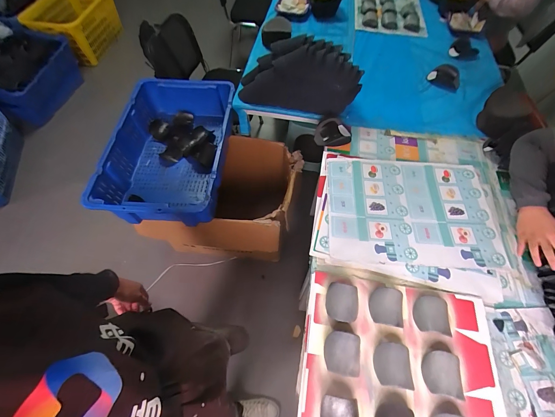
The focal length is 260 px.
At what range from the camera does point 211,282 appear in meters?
1.575

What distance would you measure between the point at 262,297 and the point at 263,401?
18.78 inches

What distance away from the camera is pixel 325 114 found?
114.3cm

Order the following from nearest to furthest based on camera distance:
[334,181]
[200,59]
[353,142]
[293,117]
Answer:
[334,181] < [353,142] < [293,117] < [200,59]

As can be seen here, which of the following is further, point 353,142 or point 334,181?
point 353,142

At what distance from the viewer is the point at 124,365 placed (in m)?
0.267

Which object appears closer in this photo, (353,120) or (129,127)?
(353,120)

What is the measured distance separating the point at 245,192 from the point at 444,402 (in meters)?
1.145

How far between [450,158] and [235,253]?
1.178 m

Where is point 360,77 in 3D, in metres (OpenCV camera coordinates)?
(0.327, -0.511, 1.034)

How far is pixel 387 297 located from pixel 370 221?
257mm

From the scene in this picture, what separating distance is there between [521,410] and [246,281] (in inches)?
46.67

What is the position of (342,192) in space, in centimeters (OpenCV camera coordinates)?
(22.9, -5.6, 92.6)

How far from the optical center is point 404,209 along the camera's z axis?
898 millimetres

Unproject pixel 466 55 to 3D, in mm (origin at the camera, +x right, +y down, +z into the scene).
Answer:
(1066, -862, 1486)

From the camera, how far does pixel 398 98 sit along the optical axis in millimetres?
1141

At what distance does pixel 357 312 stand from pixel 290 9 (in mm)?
2020

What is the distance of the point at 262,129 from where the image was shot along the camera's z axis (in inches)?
91.77

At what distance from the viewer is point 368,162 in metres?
1.002

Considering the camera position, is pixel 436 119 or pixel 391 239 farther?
pixel 436 119

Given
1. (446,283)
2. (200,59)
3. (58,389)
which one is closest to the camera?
(58,389)

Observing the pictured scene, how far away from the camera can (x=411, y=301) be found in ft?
2.401

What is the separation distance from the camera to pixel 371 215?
88.7 cm
